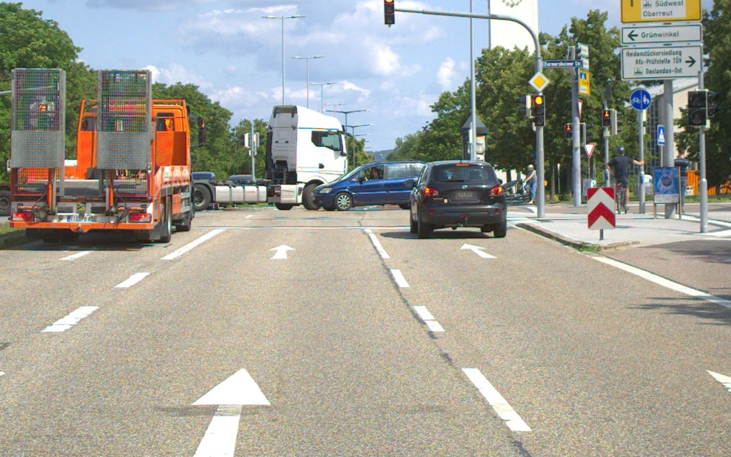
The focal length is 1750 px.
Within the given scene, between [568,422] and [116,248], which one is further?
[116,248]

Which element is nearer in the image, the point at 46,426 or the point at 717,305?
the point at 46,426

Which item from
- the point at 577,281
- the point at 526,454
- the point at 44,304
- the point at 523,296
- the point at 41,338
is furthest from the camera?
the point at 577,281

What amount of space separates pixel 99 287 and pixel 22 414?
1089 cm

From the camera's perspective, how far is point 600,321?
17581 mm

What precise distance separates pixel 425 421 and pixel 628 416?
4.21ft

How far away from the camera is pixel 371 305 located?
19293 millimetres

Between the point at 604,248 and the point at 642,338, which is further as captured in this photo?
the point at 604,248

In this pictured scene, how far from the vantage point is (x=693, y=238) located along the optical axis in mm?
34410

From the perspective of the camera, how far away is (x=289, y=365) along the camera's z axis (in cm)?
1339

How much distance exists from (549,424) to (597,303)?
931 cm

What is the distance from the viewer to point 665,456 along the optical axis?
9.40m

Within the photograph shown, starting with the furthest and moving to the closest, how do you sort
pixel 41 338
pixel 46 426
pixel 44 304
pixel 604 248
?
pixel 604 248 > pixel 44 304 > pixel 41 338 > pixel 46 426

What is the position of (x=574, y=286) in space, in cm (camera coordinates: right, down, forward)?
(268, 74, 2248)

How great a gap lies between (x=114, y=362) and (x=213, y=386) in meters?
1.63

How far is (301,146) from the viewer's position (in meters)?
64.2

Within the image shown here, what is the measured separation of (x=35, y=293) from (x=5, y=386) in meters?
8.49

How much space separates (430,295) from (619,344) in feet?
18.1

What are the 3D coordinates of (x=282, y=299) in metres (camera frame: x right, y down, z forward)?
(-0.95, 0.81, 19.99)

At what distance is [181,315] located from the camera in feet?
58.3

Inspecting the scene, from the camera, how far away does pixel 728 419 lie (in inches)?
429

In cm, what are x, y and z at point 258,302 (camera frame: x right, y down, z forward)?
(-120, 82, 1953)

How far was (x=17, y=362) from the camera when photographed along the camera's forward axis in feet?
44.3
